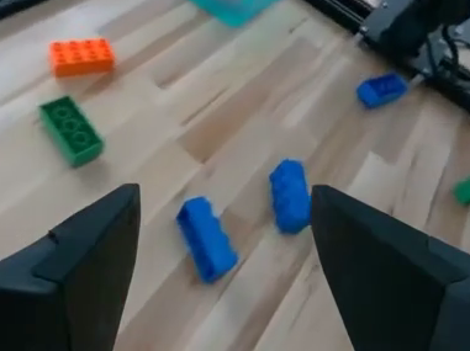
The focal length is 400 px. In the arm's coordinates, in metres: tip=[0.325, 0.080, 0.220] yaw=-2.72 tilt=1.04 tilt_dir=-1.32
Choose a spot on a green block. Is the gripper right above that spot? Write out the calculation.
Green block: pixel (72, 131)
Going straight down, the gripper lands: below the picture
Error right in the picture ≈ -0.069 m
Error up in the picture ≈ 0.174 m
Picture right, in the arm's axes = (cos(yaw), sin(yaw)) = (cos(-2.72), sin(-2.72)) = (-0.912, -0.409)
Picture up, in the arm's axes = (-sin(yaw), cos(yaw)) = (0.409, -0.912)
Move = error right * picture right + error up * picture up = -0.069 * (-0.912, -0.409) + 0.174 * (0.409, -0.912) = (0.134, -0.130) m
Target = tip + move = (0.325, 0.080) + (0.134, -0.130) = (0.459, -0.050) m
Distance to move = sqrt(0.134^2 + (-0.130)^2) = 0.187 m
Lined up (within 0.02 m)? 0.187 >= 0.02, so no
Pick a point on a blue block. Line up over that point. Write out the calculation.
Blue block: pixel (214, 255)
Going straight down, the gripper lands: below the picture
Error right in the picture ≈ 0.061 m
Error up in the picture ≈ 0.069 m
Picture right, in the arm's axes = (cos(yaw), sin(yaw)) = (cos(-2.72), sin(-2.72)) = (-0.912, -0.409)
Picture up, in the arm's axes = (-sin(yaw), cos(yaw)) = (0.409, -0.912)
Move = error right * picture right + error up * picture up = 0.061 * (-0.912, -0.409) + 0.069 * (0.409, -0.912) = (-0.027, -0.088) m
Target = tip + move = (0.325, 0.080) + (-0.027, -0.088) = (0.298, -0.008) m
Distance to move = sqrt((-0.027)^2 + (-0.088)^2) = 0.092 m
Lined up already (within 0.02 m)? 0.092 >= 0.02, so no
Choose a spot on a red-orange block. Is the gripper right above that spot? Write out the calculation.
Red-orange block: pixel (83, 57)
Going straight down, the gripper lands: below the picture
Error right in the picture ≈ -0.075 m
Error up in the picture ≈ 0.272 m
Picture right, in the arm's axes = (cos(yaw), sin(yaw)) = (cos(-2.72), sin(-2.72)) = (-0.912, -0.409)
Picture up, in the arm's axes = (-sin(yaw), cos(yaw)) = (0.409, -0.912)
Move = error right * picture right + error up * picture up = -0.075 * (-0.912, -0.409) + 0.272 * (0.409, -0.912) = (0.180, -0.217) m
Target = tip + move = (0.325, 0.080) + (0.180, -0.217) = (0.505, -0.137) m
Distance to move = sqrt(0.180^2 + (-0.217)^2) = 0.282 m
Lined up (within 0.02 m)? 0.282 >= 0.02, so no
